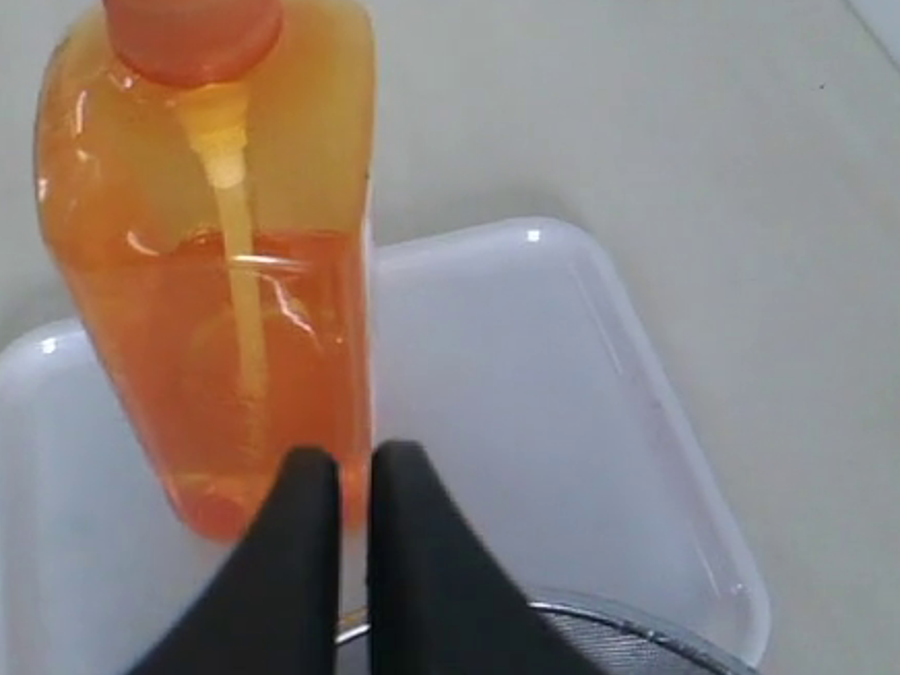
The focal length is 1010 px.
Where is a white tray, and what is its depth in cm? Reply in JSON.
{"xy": [515, 358], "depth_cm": 41.5}
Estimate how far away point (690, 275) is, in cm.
43.7
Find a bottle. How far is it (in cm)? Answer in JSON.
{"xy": [207, 120], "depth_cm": 20.9}
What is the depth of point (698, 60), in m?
0.507
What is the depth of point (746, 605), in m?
0.355
